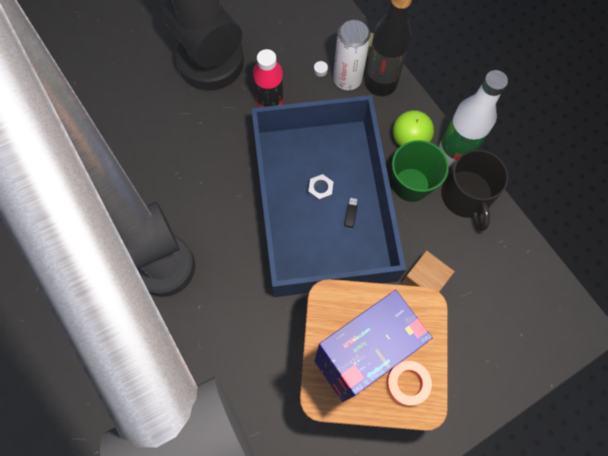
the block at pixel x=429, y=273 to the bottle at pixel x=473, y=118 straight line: 23.9 cm
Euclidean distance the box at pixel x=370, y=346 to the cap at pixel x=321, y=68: 61.7 cm
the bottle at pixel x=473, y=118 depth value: 85.3 cm
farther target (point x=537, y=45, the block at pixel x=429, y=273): point x=537, y=45
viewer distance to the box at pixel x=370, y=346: 58.6 cm
